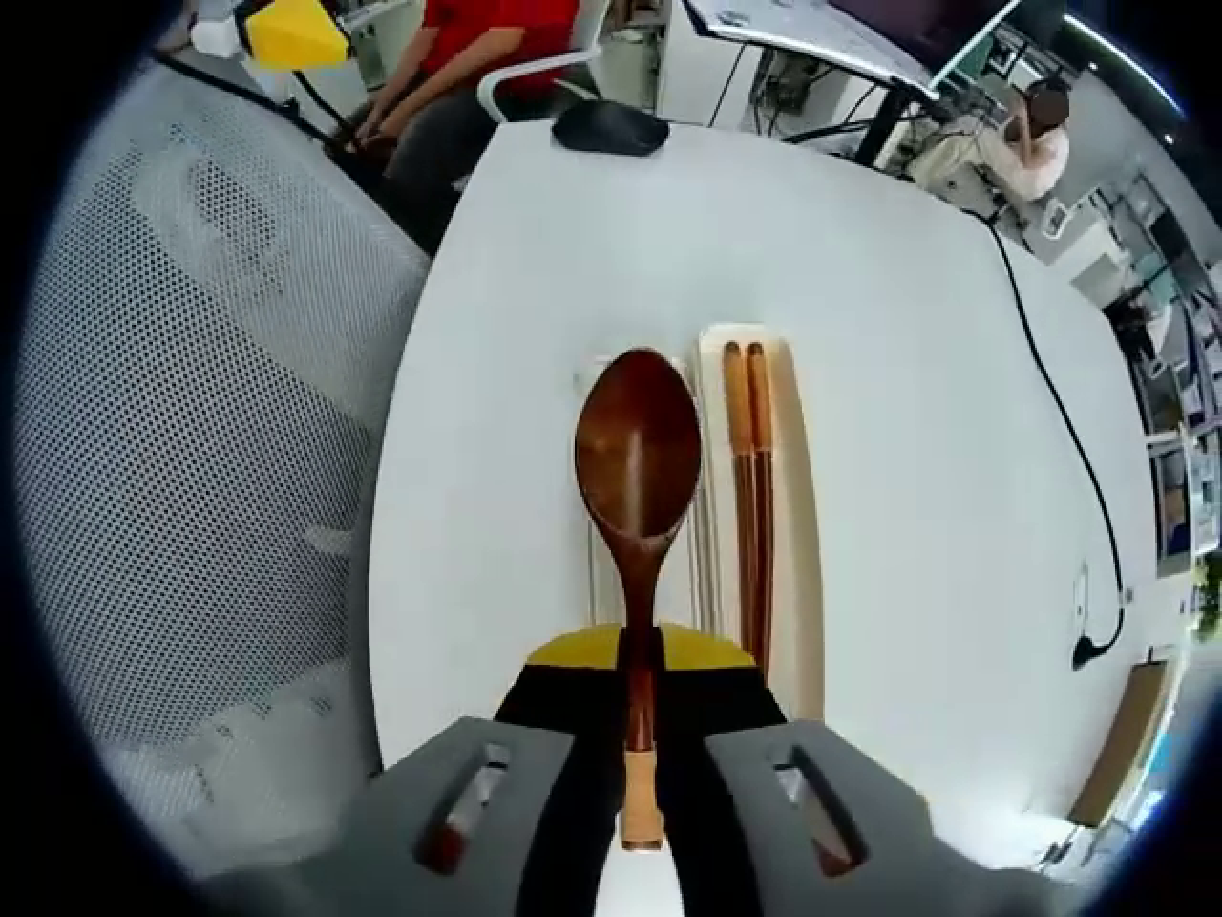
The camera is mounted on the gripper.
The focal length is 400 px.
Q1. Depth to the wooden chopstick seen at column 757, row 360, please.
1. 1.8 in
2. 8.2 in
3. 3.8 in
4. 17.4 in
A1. 2.

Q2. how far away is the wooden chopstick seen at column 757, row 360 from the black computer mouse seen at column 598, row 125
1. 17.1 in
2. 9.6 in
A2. 2.

